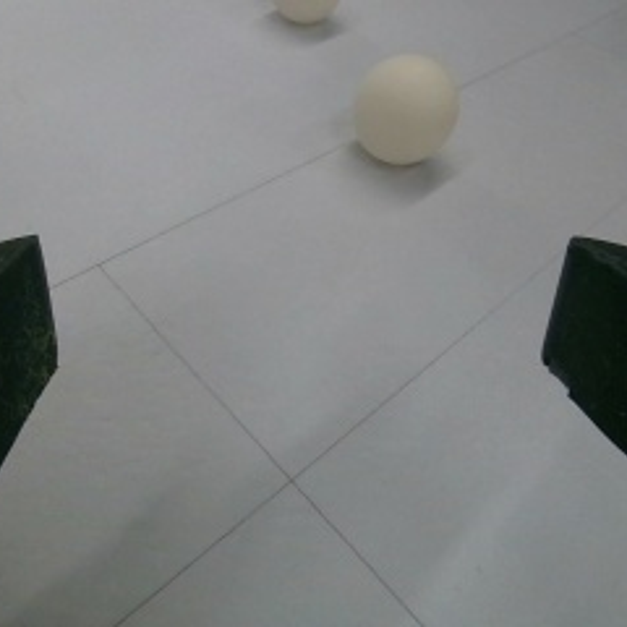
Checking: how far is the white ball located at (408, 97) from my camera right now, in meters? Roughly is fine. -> 0.20
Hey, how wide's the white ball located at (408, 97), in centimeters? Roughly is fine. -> 4
